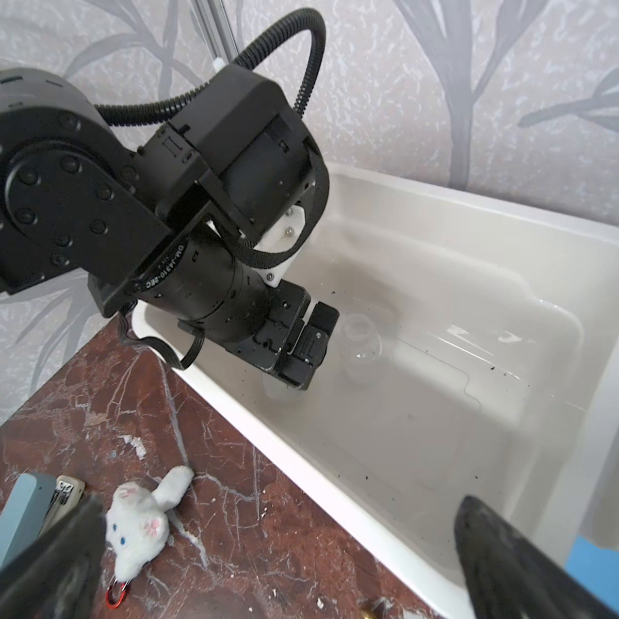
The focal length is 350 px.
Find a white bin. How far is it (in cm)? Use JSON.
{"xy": [513, 299], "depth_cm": 29.5}
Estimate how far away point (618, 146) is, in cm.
32.5
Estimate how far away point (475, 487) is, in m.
0.314
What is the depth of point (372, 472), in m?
0.345
